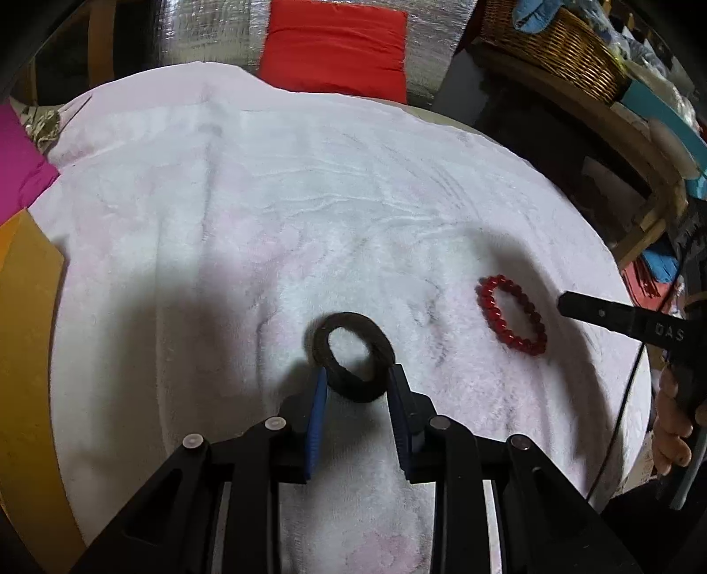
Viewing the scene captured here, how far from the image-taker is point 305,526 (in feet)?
0.300

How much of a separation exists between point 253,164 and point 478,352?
9.65 inches

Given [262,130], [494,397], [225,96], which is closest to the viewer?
[494,397]

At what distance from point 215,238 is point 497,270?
0.219m

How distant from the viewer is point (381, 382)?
133mm

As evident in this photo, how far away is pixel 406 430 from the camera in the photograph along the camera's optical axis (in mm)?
77

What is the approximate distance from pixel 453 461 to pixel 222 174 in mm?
256

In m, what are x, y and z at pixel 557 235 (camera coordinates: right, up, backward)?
(0.288, 0.096, -0.294)

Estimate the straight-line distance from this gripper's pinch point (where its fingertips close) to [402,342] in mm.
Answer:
37

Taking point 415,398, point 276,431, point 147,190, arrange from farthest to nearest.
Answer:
point 147,190 → point 415,398 → point 276,431

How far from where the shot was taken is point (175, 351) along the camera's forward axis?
0.398 feet

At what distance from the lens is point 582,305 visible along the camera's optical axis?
13.8cm

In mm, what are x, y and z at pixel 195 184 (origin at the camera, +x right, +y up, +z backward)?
(-137, 104, -191)

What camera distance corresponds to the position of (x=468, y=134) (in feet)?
1.268

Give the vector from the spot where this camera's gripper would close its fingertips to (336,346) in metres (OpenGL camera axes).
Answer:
(-0.009, 0.012, -0.012)

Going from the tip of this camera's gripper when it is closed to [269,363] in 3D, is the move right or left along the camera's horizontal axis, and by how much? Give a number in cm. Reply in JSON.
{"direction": "left", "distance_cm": 4.2}

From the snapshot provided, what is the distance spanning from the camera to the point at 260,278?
0.507 feet

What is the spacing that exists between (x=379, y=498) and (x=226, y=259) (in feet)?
0.529

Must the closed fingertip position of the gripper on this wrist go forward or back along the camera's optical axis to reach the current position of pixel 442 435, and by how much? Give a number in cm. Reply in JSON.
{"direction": "back", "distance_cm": 6.0}

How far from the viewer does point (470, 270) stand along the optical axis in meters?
0.194

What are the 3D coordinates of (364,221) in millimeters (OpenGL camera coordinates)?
(9, 61, -196)

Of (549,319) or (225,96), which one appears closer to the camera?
(549,319)

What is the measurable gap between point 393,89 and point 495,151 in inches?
14.45

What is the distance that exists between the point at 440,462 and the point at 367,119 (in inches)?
16.60

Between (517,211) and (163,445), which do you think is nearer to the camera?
(163,445)

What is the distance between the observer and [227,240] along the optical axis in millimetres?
165

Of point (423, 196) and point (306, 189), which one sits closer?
point (306, 189)
